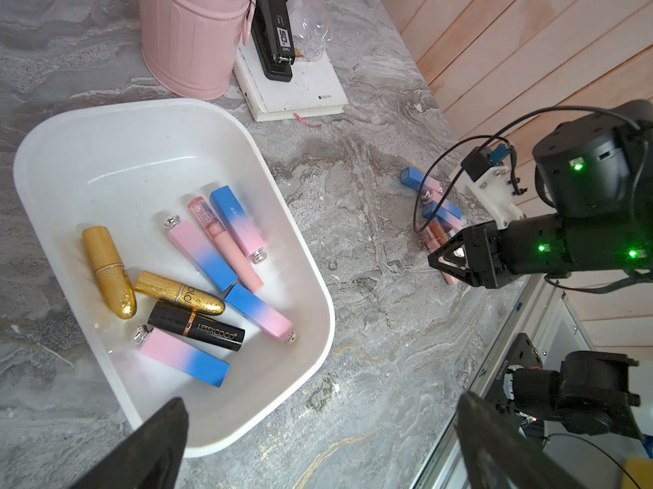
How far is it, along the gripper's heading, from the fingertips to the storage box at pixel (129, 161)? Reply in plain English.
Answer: The forward offset of the storage box at pixel (129, 161) from the gripper's fingertips along the approach axis is 195 millimetres.
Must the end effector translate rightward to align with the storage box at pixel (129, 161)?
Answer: no
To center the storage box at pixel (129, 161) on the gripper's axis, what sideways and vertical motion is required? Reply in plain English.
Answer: To line the gripper up with the storage box at pixel (129, 161) in its own frame, it should move 176 millimetres left and 43 millimetres up.
